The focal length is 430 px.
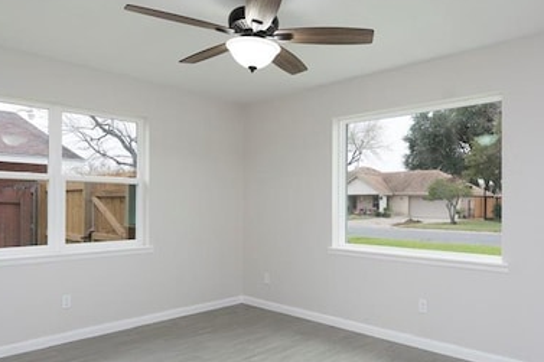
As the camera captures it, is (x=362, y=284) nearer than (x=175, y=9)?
No

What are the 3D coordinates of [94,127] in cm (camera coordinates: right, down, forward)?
(-173, -51, 442)

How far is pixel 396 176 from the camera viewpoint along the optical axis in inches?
164

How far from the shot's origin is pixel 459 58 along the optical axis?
352 cm

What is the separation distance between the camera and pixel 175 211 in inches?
190

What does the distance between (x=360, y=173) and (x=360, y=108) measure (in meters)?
0.68

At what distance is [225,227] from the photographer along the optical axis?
209 inches

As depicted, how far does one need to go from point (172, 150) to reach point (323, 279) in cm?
217

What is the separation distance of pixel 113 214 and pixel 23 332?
1.32 metres

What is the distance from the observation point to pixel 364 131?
445 centimetres

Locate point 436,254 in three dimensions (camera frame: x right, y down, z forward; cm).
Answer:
(149, 67, 373)

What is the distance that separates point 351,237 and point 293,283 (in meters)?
0.89

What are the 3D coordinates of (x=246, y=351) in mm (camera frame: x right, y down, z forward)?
(-215, 1471, 3637)

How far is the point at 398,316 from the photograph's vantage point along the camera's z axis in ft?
12.5

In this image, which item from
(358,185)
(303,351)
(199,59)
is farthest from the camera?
(358,185)

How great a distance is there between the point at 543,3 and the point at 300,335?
3.28 metres

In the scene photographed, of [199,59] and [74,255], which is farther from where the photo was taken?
[74,255]

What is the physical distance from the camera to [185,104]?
4.95 m

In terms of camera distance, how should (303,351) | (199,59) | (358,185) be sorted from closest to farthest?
(199,59)
(303,351)
(358,185)

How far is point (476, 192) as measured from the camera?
139 inches

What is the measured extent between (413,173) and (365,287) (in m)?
1.20

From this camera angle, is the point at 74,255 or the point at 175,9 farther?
the point at 74,255

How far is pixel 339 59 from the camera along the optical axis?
147 inches
